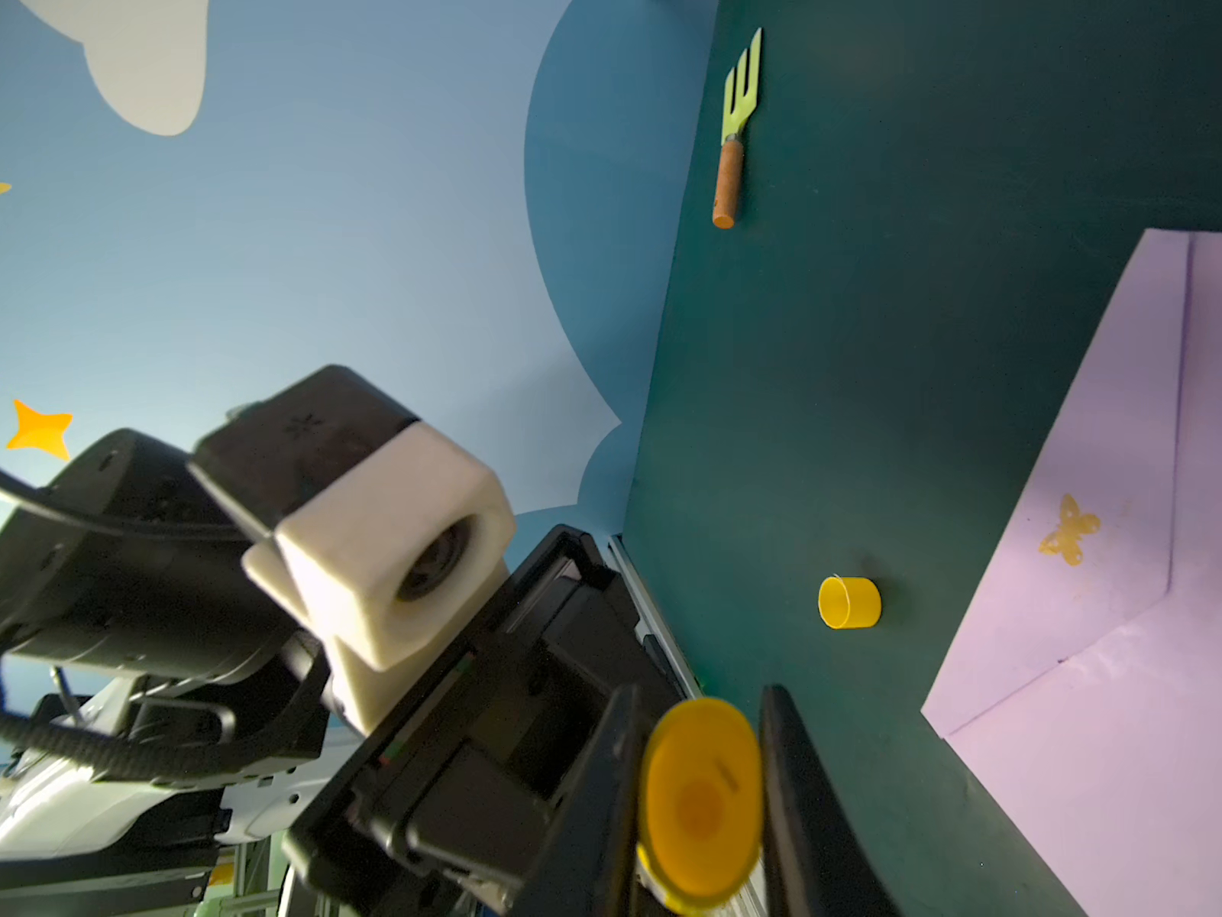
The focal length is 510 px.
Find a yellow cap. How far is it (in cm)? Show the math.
Position in the image: (702, 810)
Endpoints: (639, 806), (762, 802)
Span in pixels = √((762 − 639)² + (806 − 802)²) = 123 px
Actual span ≈ 1.8 cm
Depth = focal length × actual span ÷ span in pixels = 510 × 1.8 ÷ 123 = 7.5 cm
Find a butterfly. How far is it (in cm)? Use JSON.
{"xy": [1078, 523], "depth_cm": 20.4}
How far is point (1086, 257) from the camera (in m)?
0.21
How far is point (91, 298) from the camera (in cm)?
50.0
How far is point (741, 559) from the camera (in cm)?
42.9
